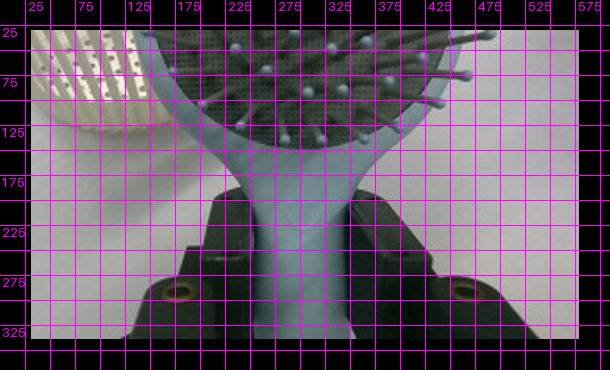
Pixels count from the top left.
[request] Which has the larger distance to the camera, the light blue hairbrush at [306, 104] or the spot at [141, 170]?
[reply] the spot at [141, 170]
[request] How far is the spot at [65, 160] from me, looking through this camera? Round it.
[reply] about 21 cm
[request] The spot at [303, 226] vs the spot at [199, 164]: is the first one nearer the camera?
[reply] yep
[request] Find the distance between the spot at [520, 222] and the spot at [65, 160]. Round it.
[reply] about 24 cm
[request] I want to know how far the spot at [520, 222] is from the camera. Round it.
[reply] about 24 cm
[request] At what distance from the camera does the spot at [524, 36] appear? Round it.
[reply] about 32 cm
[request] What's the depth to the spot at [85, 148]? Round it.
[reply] about 22 cm
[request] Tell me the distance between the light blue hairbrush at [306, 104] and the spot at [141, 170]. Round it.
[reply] about 16 cm
